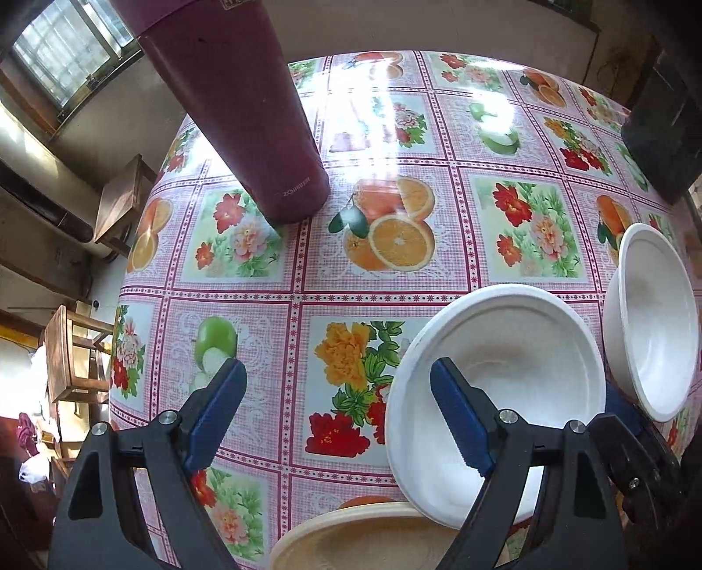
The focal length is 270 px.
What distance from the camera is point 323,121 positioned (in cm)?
24.2

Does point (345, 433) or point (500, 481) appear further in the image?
point (345, 433)

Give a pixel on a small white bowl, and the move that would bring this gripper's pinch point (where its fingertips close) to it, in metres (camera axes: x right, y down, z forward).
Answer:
(504, 386), offset (0.108, 0.029, 0.012)

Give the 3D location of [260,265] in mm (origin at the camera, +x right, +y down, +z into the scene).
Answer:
(-58, -17, 201)

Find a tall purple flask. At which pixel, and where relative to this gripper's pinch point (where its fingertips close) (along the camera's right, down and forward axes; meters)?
(237, 109), offset (-0.052, -0.127, -0.019)

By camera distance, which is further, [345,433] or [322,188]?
[322,188]

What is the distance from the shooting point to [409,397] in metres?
0.116

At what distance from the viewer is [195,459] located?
62 mm

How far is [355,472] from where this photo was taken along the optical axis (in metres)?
0.143

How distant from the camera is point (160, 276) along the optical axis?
0.700 feet

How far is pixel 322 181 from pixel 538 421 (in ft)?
0.769

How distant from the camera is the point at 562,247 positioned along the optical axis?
0.160m

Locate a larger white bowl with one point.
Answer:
(649, 324)

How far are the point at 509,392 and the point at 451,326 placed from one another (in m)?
0.076

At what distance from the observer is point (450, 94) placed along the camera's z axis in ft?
0.753

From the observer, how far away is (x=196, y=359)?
0.610ft

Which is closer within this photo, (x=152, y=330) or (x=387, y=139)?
(x=152, y=330)

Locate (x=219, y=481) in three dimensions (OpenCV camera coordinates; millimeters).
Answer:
(-90, 148, 153)

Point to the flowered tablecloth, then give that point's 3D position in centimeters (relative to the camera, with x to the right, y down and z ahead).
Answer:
(386, 272), at (3.3, -1.0, 18.2)

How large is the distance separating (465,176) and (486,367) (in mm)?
151

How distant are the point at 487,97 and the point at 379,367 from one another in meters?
0.316

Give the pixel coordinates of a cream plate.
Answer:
[364, 543]
